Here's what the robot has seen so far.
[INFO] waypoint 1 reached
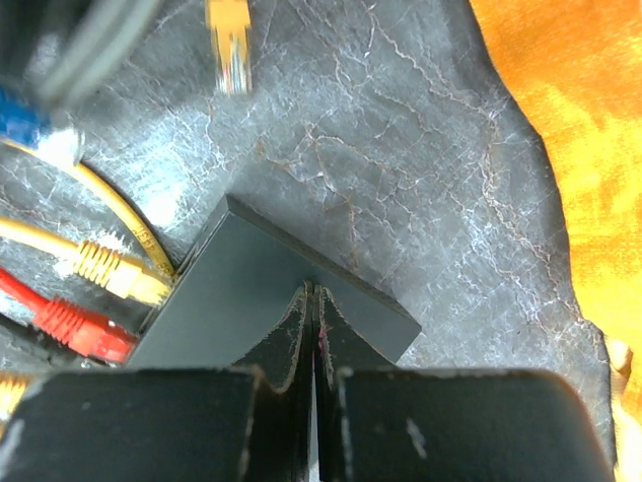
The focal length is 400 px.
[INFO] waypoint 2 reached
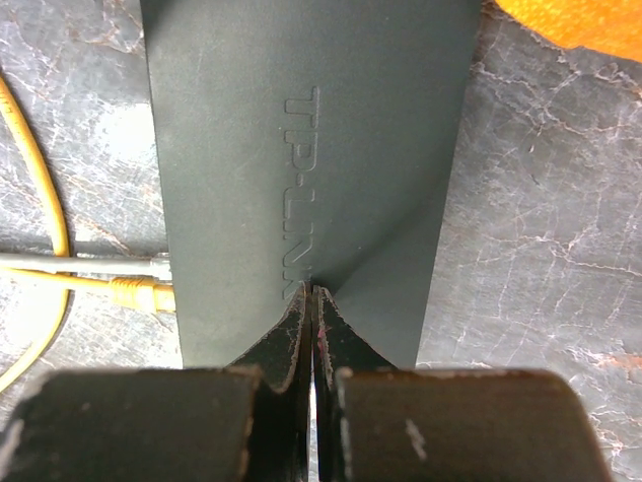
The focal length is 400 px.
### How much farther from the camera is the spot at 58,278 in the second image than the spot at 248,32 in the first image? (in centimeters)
4.1 cm

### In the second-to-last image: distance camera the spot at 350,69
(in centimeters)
15.2 cm

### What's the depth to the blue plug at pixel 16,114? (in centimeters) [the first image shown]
12.4 cm

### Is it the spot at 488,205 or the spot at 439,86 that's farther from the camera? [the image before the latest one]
the spot at 488,205

